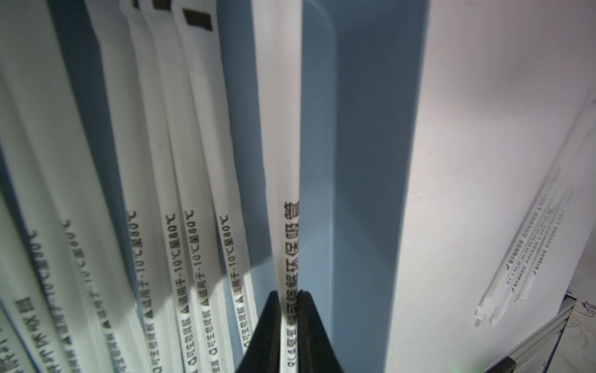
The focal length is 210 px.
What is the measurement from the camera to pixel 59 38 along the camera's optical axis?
0.205ft

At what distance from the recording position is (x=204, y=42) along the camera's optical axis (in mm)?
73

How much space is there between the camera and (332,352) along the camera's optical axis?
0.204 ft

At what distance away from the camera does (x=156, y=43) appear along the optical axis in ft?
0.22

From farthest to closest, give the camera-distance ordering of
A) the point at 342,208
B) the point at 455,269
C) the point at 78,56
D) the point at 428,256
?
the point at 455,269 → the point at 428,256 → the point at 342,208 → the point at 78,56

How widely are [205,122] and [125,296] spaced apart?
7.9cm

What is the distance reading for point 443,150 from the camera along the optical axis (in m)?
0.14

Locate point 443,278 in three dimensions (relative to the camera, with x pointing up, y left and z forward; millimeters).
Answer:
(-79, -134, 188)

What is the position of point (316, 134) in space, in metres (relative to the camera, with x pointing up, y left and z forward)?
(0.023, -0.011, 0.103)

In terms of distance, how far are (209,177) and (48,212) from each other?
5.1cm

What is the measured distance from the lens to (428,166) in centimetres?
14.0

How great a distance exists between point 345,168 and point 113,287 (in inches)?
4.51

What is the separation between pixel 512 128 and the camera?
16.3cm

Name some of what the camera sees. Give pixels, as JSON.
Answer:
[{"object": "box wall", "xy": [364, 162]}]

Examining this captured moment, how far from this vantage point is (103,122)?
0.07 metres

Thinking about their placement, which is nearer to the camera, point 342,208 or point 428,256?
point 342,208

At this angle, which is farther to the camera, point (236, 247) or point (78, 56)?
point (236, 247)
